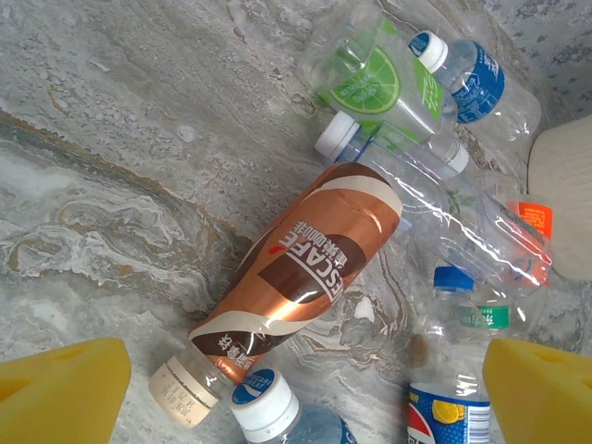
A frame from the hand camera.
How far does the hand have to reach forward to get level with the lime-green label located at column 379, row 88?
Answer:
~0.185 m.
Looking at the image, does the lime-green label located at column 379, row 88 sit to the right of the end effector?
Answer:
Yep.
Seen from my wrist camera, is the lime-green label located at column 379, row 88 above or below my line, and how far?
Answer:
0.049 m up.
